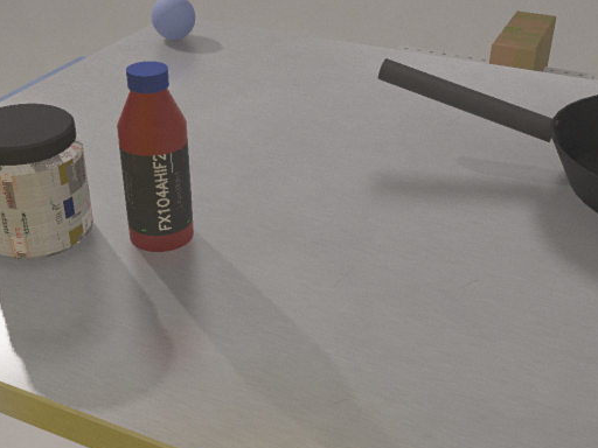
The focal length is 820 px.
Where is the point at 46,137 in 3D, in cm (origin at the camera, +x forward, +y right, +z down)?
(58.9, -18.4, -6.3)

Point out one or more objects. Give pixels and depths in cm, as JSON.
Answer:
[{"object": "ball", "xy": [173, 16], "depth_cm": 102.3}, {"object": "jar", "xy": [27, 180], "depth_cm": 58.4}, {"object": "bottle", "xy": [154, 161], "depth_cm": 59.5}]

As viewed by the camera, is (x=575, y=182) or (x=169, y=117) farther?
(x=575, y=182)

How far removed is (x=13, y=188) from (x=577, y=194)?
0.468 metres

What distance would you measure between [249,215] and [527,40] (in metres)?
1.723

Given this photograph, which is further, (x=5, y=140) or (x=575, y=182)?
(x=575, y=182)

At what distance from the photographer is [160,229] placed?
0.625 m

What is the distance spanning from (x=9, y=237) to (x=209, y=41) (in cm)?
52.3

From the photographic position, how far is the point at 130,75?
575 millimetres

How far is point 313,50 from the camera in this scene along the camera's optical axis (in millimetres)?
1031

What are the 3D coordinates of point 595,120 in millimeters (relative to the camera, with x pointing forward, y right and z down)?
(795, 285, -100)

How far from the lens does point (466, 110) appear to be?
0.772m

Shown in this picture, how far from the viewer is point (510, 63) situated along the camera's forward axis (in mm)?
2189

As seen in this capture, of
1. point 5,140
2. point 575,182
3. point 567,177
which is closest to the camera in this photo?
point 5,140

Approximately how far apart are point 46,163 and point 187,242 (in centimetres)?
12.5

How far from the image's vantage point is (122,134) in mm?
593

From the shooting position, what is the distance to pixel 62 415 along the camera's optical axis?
495 mm

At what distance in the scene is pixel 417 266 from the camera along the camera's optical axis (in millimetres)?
624
